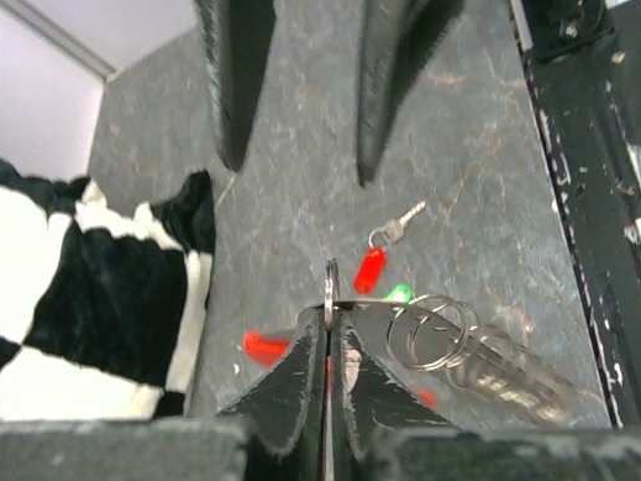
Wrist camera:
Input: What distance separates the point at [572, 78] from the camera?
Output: Its depth is about 0.491 metres.
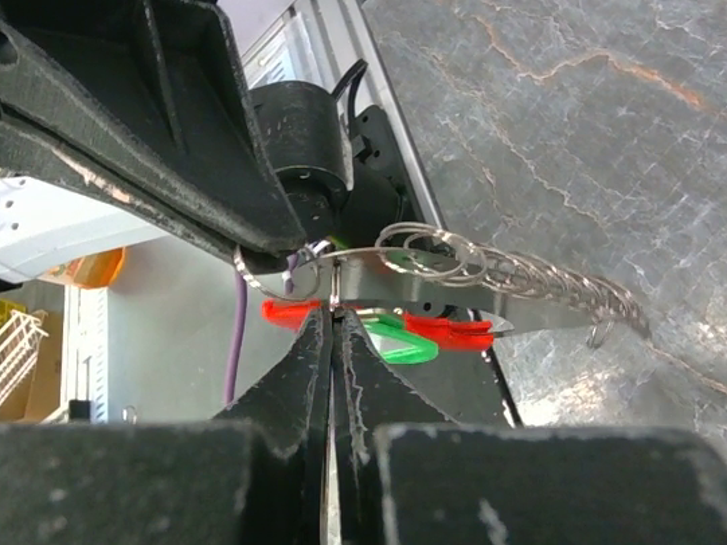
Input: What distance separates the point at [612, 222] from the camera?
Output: Its depth is about 0.337 metres.
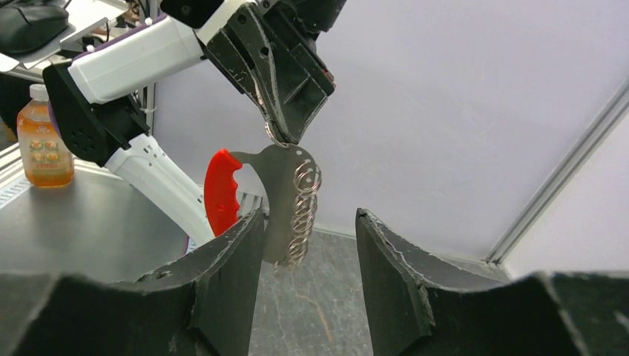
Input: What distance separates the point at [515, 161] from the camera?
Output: Its depth is about 0.804 metres.
